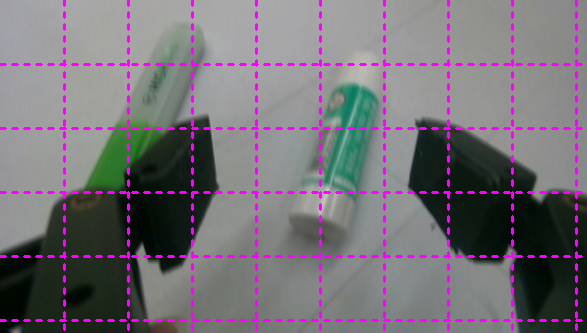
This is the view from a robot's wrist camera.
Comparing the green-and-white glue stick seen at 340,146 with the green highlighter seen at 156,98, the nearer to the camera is the green-and-white glue stick.
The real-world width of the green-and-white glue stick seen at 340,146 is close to 2.2cm.
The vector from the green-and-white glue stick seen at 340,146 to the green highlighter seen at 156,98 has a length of 9.8cm.
